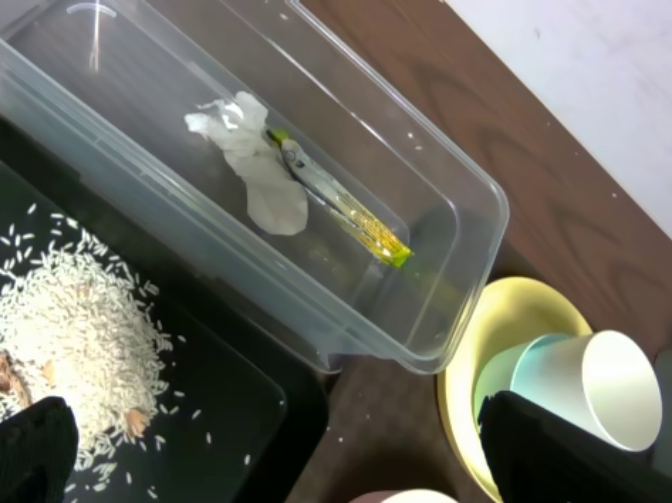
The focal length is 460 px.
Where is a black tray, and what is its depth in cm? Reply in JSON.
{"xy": [242, 412], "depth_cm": 29.4}
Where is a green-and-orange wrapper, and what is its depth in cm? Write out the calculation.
Pixel: (350, 213)
Edge pixels: (270, 138), (403, 263)
Size in the image = sqrt((403 - 270)**2 + (263 - 138)**2) = 183 px
Real size ~ 12.9 cm
Distance = focal length * real size / size in the image = 460 * 12.9 / 183 = 32.4 cm
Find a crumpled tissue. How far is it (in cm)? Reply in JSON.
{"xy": [259, 162], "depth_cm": 29.7}
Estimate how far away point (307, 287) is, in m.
0.225
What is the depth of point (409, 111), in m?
0.271
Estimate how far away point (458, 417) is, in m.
0.339
